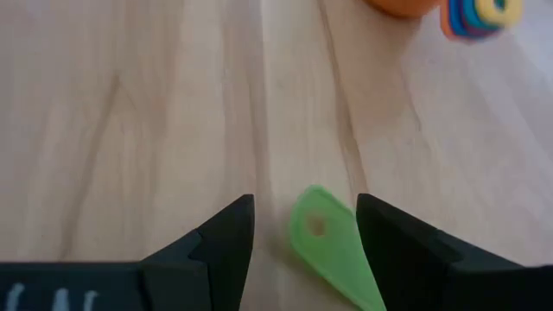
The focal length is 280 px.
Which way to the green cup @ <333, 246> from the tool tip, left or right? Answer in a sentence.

To line up with the green cup @ <333, 246>, the gripper must shift right.

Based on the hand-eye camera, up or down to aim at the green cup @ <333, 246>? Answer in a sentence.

To line up on the green cup @ <333, 246>, the camera view shows the gripper should go down.

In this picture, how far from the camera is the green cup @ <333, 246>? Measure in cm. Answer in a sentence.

Seen from the camera, the green cup @ <333, 246> lies at a depth of 11.5 centimeters.

